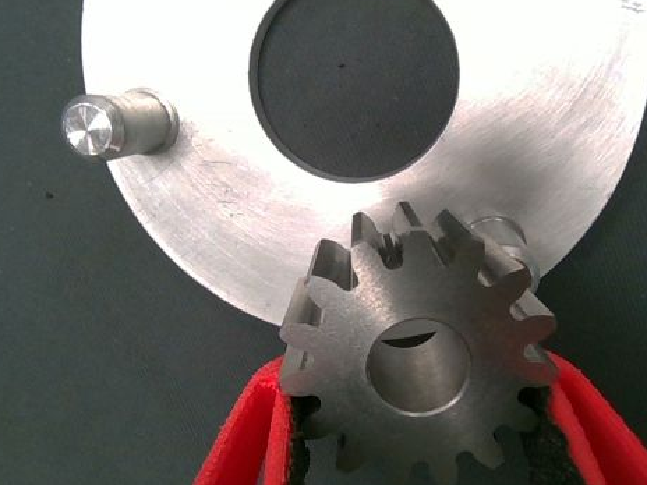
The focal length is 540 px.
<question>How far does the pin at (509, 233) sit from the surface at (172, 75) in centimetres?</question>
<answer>9 cm</answer>
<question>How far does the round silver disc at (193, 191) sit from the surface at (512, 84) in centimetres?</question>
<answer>8 cm</answer>
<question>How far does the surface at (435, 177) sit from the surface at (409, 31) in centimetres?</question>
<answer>4 cm</answer>
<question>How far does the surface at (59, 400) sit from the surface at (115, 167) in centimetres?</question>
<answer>8 cm</answer>
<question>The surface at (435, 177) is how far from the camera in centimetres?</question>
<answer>13 cm</answer>
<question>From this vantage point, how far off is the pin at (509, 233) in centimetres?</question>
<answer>12 cm</answer>
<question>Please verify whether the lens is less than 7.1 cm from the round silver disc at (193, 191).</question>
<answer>no</answer>
